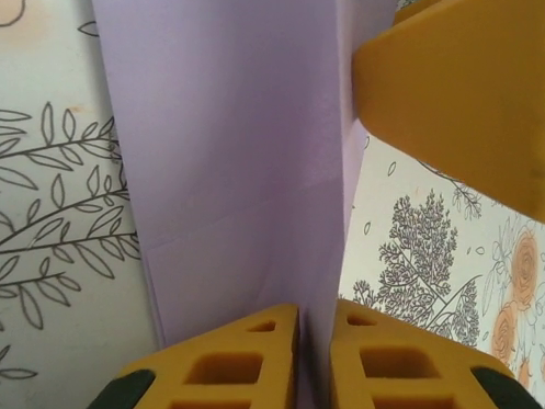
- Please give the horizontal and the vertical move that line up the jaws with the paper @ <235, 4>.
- Left 1.6cm; up 6.3cm
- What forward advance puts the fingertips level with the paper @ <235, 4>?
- Approx. 2.2cm
